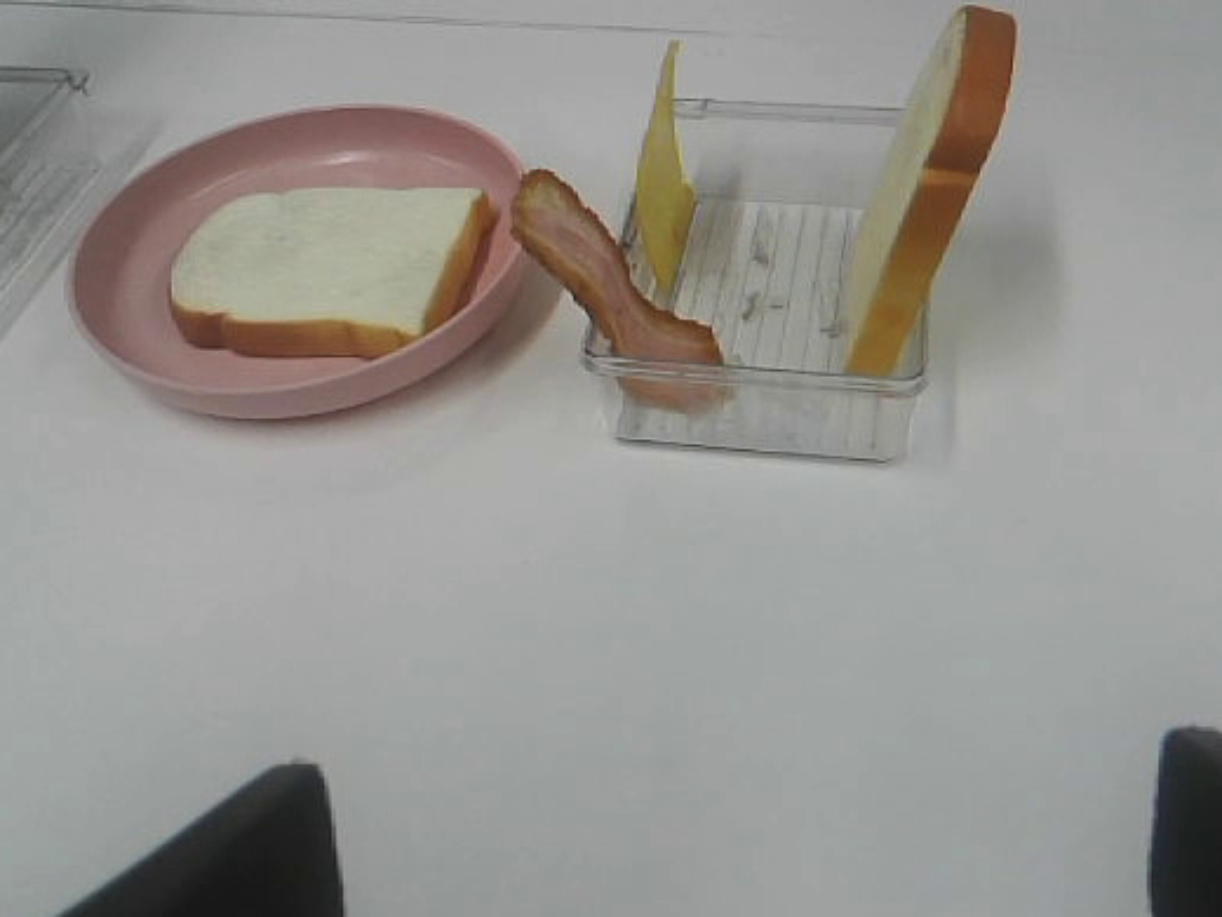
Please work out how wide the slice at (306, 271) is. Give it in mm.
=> 129 millimeters.
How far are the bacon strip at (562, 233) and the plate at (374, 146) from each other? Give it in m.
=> 0.216 meters.
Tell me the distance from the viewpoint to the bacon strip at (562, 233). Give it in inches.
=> 17.3 inches.
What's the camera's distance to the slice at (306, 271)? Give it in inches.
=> 20.3 inches.
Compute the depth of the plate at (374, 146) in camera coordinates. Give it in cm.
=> 60.1 centimeters.
